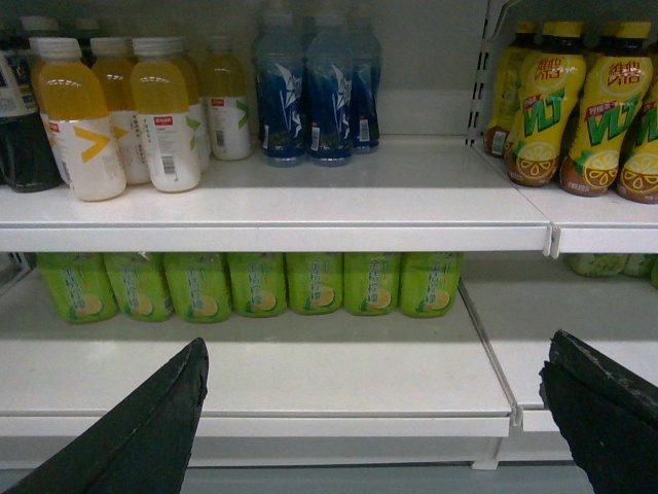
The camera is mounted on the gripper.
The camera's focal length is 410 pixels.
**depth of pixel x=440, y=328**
I'd say 71.0 cm.

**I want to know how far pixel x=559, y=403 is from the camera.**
Depth: 9.1 cm.

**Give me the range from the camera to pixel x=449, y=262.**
It's about 67.4 cm away.

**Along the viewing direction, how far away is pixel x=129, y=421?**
I'd say 7.1 cm.

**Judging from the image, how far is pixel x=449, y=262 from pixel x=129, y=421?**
Around 64.3 cm, point to point.

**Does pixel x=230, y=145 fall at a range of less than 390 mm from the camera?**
No

